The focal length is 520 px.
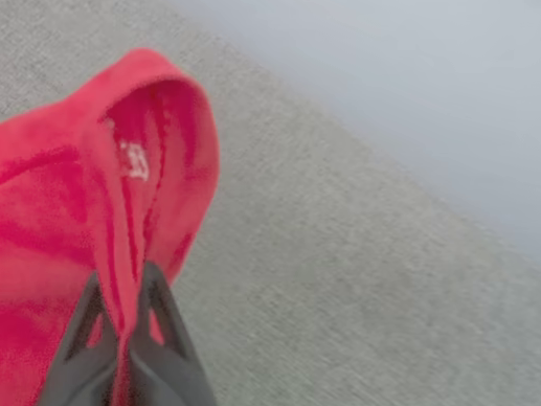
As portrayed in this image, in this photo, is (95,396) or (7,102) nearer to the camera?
(95,396)

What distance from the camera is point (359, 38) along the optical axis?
0.342 metres

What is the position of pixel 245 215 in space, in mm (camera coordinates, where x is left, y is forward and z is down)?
(11, 220, 5)

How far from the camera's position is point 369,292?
0.231m

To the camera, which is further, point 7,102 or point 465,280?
point 465,280

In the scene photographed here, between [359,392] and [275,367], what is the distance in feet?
0.111

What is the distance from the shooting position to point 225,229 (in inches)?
8.40

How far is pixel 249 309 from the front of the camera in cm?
20.7

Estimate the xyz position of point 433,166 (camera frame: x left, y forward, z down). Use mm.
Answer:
(-108, 404, -25)

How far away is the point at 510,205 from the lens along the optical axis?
407 millimetres

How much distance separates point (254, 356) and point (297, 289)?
1.29 inches

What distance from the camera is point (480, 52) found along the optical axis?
0.321 metres

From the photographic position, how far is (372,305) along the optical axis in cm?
22.9

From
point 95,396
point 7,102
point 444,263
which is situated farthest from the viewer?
point 444,263

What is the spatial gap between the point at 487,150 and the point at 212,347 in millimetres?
251

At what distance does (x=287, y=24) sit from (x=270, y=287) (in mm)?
206

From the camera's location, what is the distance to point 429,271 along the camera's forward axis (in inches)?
9.67

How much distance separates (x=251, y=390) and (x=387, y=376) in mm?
56

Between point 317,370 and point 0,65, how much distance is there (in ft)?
0.587

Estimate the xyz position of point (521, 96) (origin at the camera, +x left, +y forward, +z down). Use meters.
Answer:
(-0.134, 0.334, -0.059)

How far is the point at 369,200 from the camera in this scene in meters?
0.247

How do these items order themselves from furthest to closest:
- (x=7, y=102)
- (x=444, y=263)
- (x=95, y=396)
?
1. (x=444, y=263)
2. (x=7, y=102)
3. (x=95, y=396)

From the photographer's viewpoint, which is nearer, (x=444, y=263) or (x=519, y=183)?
(x=444, y=263)
